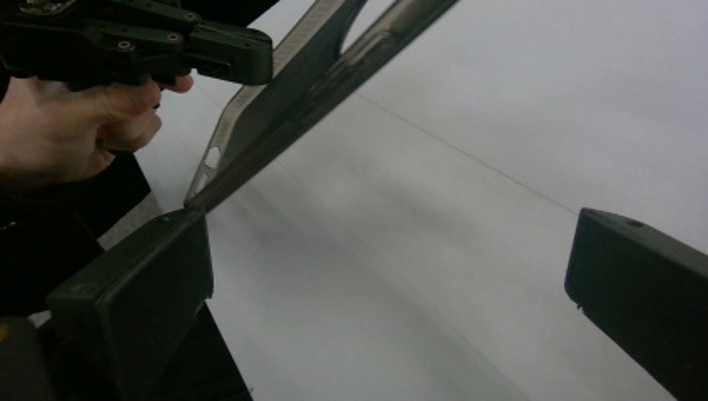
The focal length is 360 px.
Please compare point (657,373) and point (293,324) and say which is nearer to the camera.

point (657,373)

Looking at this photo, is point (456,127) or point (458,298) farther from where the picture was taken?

point (456,127)

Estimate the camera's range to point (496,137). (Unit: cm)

24.3

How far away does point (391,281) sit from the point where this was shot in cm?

21.6

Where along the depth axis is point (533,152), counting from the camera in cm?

22.8

